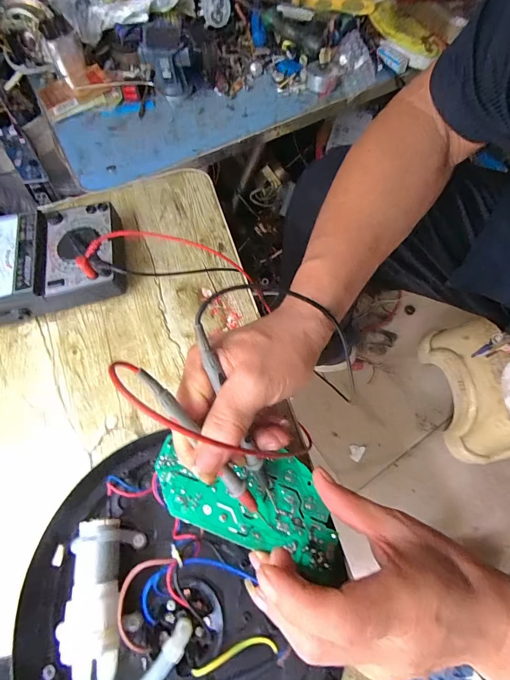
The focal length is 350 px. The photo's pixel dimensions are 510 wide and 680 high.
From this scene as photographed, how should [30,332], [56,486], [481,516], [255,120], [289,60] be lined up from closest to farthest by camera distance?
[56,486], [30,332], [255,120], [289,60], [481,516]

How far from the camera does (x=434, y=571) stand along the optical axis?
0.646ft

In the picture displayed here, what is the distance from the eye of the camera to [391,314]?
882 mm

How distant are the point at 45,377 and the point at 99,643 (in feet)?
0.778

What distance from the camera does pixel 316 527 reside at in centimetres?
25.6

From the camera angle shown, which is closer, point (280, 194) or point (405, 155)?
point (405, 155)

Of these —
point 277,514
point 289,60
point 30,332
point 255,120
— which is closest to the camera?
point 277,514

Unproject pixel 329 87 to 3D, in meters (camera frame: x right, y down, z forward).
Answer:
(0.112, -0.381, 0.521)

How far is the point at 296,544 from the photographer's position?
0.254 m

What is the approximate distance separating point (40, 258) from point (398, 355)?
0.738m

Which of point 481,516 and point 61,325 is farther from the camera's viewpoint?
point 481,516

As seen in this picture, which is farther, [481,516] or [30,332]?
[481,516]

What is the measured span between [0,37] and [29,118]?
19.2 cm

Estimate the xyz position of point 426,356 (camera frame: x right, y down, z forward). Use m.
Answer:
(0.393, 0.037, 0.802)

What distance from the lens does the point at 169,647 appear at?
235 mm

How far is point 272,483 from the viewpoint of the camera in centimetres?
26.8

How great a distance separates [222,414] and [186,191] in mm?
329

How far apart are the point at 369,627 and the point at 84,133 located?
62.4 centimetres

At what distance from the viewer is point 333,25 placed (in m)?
0.536

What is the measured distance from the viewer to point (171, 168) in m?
0.464

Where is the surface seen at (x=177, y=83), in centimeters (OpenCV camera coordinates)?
(-11.4, -37.6, 50.6)

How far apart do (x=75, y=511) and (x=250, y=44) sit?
27.31 inches

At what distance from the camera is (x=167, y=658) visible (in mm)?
231
